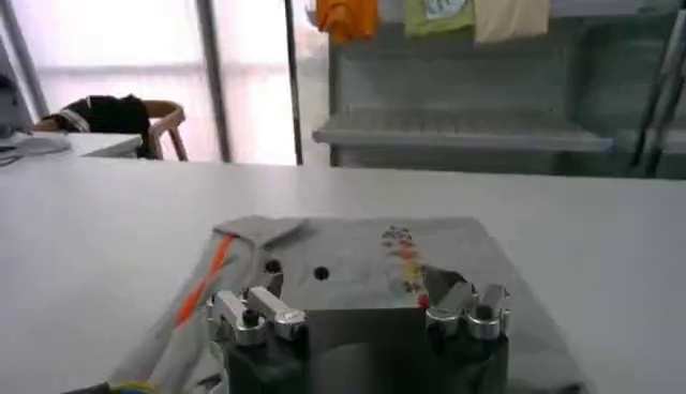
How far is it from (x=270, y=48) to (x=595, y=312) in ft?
5.727

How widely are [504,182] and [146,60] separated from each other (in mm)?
2046

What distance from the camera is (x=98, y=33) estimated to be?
1908 mm

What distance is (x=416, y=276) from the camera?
0.331 metres

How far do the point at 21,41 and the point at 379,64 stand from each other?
210.7 centimetres

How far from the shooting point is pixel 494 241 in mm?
385

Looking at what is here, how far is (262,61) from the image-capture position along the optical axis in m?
1.745

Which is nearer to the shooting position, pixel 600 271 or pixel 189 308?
pixel 189 308

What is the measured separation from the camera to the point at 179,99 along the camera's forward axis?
76.97 inches

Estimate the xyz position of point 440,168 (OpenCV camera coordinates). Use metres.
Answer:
(0.389, -0.146, 1.485)

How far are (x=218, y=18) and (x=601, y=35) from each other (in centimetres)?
161.5

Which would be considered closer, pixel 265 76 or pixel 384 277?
pixel 384 277

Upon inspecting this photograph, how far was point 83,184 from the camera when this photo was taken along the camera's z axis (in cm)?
59.7

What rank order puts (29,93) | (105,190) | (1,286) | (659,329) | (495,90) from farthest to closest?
1. (29,93)
2. (495,90)
3. (105,190)
4. (1,286)
5. (659,329)

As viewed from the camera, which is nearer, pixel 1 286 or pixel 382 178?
pixel 1 286

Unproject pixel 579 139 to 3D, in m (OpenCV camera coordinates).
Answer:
(0.688, -0.189, 1.041)

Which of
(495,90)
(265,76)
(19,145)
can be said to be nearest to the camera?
(19,145)

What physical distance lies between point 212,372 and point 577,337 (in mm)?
265

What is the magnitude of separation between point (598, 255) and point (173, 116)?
1.653 meters

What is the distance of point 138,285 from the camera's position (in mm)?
336

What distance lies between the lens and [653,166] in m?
0.932

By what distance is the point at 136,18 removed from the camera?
1831 mm

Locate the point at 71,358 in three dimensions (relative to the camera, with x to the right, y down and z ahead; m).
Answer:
(-0.201, 0.113, 0.256)
